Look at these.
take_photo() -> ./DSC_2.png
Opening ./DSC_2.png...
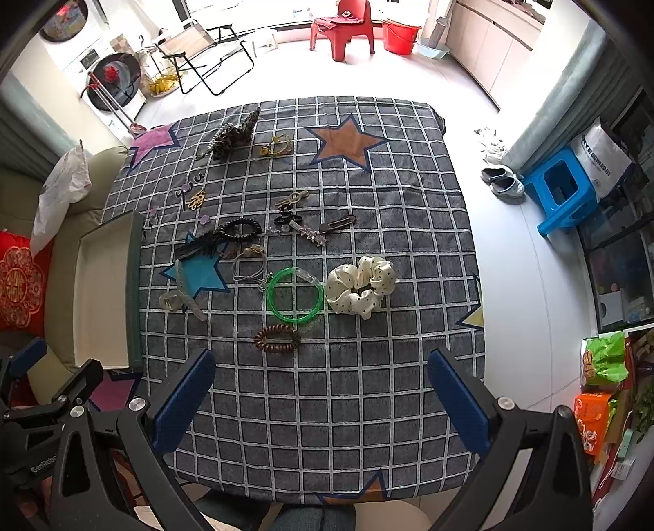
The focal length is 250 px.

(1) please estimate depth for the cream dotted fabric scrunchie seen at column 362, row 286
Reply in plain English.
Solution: Seen from the camera, the cream dotted fabric scrunchie seen at column 362, row 286 lies at a depth of 330 millimetres.
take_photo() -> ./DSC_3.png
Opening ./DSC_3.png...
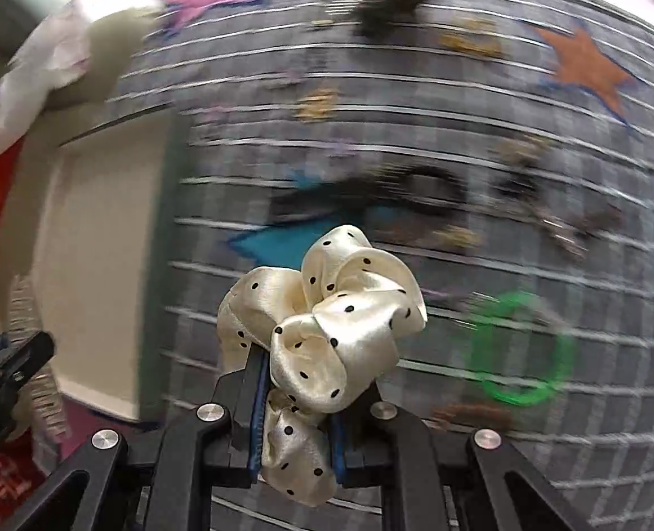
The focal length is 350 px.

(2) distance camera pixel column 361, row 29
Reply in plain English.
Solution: The range from the camera to pixel column 361, row 29 is 278 millimetres.
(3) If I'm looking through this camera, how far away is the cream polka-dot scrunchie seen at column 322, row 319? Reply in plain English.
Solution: The distance between the lens and the cream polka-dot scrunchie seen at column 322, row 319 is 85 millimetres.
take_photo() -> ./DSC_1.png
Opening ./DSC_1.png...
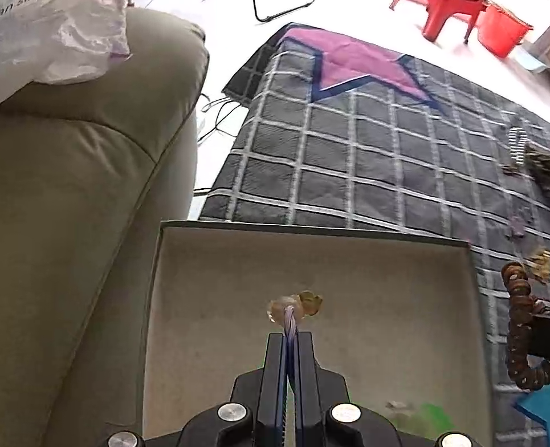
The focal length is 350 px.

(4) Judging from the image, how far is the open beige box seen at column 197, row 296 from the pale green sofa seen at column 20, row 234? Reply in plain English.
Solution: The direct distance between the open beige box seen at column 197, row 296 and the pale green sofa seen at column 20, row 234 works out to 254 millimetres.
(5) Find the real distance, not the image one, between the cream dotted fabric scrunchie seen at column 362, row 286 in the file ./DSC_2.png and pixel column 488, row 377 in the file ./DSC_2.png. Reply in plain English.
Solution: As the crow flies, the cream dotted fabric scrunchie seen at column 362, row 286 in the file ./DSC_2.png to pixel column 488, row 377 in the file ./DSC_2.png is 841 millimetres.
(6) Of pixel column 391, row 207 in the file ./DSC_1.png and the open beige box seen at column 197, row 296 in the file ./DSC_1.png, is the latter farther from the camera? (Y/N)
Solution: N
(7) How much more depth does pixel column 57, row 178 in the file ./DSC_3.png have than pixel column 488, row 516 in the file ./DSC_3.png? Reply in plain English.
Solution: The depth of pixel column 57, row 178 in the file ./DSC_3.png minus the depth of pixel column 488, row 516 in the file ./DSC_3.png comes out to 283 millimetres.
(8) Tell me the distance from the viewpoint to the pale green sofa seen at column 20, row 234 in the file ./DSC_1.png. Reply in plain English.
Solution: Measured from the camera, the pale green sofa seen at column 20, row 234 in the file ./DSC_1.png is 312 millimetres away.
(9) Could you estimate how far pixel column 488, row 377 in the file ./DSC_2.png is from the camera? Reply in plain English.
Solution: The picture puts pixel column 488, row 377 in the file ./DSC_2.png at a depth of 769 millimetres.
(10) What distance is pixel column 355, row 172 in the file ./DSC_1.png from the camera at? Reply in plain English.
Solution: The distance from the camera to pixel column 355, row 172 in the file ./DSC_1.png is 284 millimetres.
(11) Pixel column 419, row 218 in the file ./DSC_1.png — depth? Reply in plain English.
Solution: The camera is separated from pixel column 419, row 218 in the file ./DSC_1.png by 270 millimetres.
